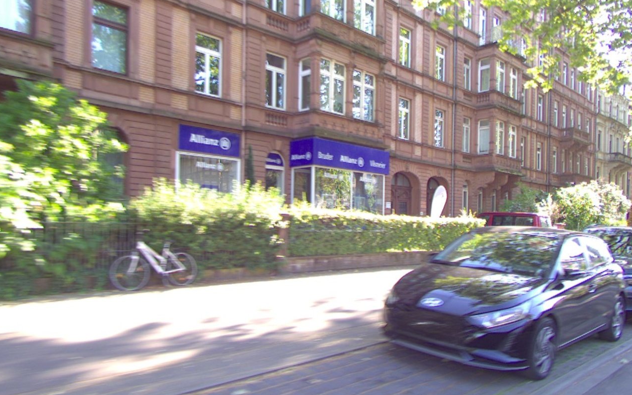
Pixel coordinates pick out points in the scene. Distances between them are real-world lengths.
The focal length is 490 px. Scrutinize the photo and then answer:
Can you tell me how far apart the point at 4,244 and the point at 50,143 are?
225cm

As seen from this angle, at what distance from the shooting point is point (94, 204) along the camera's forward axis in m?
9.87

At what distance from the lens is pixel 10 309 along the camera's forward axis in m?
6.93

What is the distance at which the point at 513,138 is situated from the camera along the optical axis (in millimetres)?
33150

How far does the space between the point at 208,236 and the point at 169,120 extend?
7427 mm

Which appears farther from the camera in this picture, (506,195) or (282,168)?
(506,195)

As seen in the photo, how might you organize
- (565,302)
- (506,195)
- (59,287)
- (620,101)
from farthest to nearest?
(620,101)
(506,195)
(59,287)
(565,302)

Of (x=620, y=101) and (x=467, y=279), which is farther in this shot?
(x=620, y=101)

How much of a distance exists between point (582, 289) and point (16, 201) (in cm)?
836

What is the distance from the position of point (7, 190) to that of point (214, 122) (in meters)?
10.7

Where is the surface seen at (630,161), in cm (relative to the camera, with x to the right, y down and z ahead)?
(3241, -356, 5287)

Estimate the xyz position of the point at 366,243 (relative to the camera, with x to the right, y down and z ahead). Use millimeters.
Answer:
(1449, 1285, 14311)

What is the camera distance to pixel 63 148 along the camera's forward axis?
35.7 feet

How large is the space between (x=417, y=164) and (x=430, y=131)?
2255 mm

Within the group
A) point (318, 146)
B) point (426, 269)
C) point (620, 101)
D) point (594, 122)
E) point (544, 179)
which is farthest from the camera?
point (620, 101)

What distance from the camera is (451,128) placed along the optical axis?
30.0 meters

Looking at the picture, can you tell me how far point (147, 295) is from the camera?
334 inches

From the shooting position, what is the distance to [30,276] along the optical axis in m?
8.09

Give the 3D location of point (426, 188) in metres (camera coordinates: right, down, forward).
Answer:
(6.13, -0.47, 27.94)

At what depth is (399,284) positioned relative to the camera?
5.49m

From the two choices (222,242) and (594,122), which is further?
(594,122)

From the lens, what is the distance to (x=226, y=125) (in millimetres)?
18109

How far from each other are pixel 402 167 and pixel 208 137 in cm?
1203
